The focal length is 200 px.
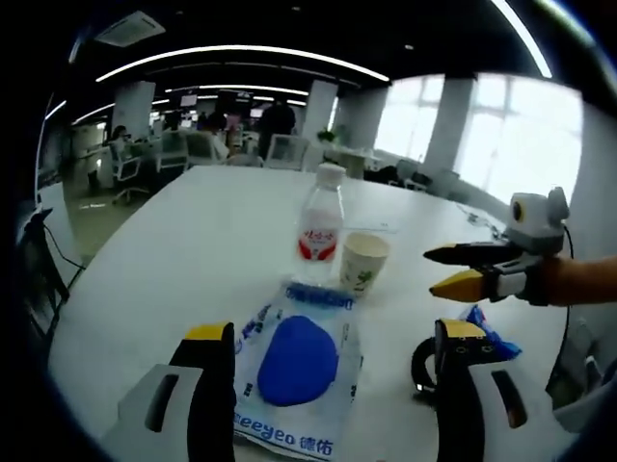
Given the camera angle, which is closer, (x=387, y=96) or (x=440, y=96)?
(x=440, y=96)

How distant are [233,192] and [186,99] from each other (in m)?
3.021

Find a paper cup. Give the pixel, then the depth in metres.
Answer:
(364, 263), 0.265 metres

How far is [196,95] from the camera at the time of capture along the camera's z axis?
202.9 centimetres

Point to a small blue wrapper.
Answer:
(486, 327)

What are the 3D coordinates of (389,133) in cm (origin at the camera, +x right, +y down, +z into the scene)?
(127.0, -217.2, 374.3)

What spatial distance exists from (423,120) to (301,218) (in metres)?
3.702

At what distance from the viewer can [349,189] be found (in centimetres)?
87.0

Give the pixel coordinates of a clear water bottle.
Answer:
[322, 217]

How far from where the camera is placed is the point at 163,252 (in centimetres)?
27.2

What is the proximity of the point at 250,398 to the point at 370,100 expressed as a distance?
219.77 inches

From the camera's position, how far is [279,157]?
79.65 inches

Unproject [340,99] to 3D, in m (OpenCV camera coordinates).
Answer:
(0.364, -4.272, 5.296)

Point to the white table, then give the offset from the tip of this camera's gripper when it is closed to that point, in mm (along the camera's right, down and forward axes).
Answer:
(174, 241), offset (-292, -44, 183)

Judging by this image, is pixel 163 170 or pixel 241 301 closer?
pixel 241 301

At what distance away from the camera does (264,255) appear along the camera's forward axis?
0.343 metres

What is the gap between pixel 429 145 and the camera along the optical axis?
9.214 feet

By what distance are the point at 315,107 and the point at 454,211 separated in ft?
16.580

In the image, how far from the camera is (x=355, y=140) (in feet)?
16.335

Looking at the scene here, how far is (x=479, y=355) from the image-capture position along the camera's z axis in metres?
0.061

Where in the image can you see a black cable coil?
[420, 367]

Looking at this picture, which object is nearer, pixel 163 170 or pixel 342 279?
pixel 342 279
